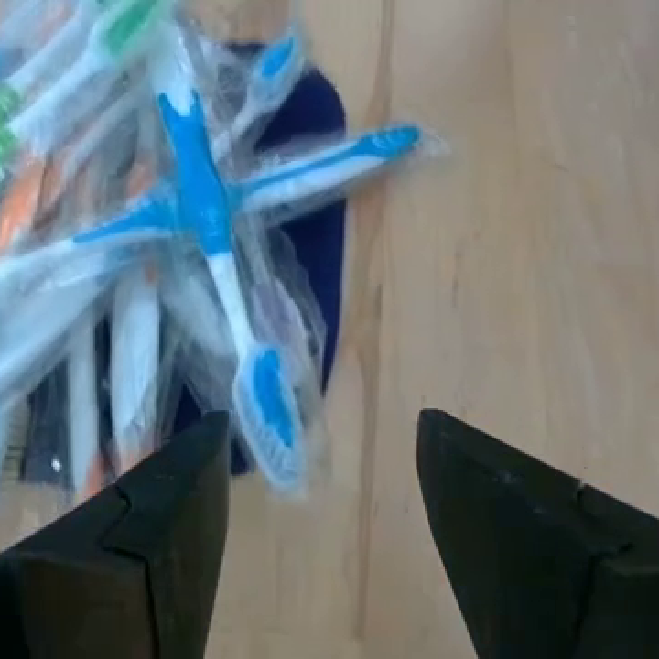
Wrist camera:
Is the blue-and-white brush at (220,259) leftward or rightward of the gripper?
left

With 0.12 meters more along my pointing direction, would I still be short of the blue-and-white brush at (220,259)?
No

